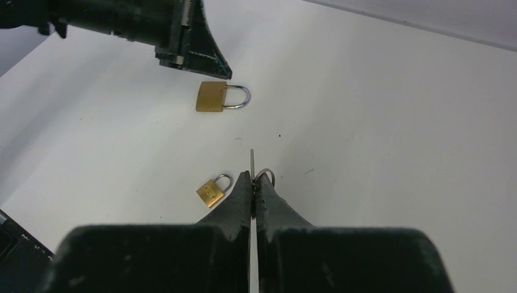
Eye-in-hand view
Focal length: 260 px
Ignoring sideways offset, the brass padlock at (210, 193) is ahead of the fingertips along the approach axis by 12.7 cm.
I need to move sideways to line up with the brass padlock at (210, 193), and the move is 7.3 cm left.
